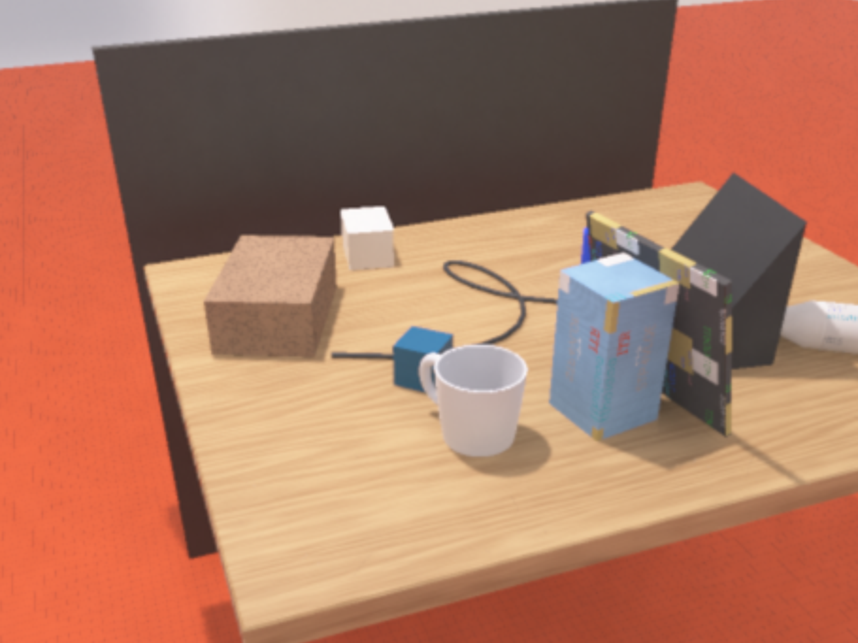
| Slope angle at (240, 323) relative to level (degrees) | 90 |
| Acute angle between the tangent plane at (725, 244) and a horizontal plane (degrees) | 55 |
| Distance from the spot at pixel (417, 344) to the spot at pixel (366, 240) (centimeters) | 27.1 |
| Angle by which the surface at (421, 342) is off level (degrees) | 2 |
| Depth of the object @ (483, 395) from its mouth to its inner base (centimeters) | 6.8 |
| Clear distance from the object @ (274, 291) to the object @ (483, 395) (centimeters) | 14.4 |
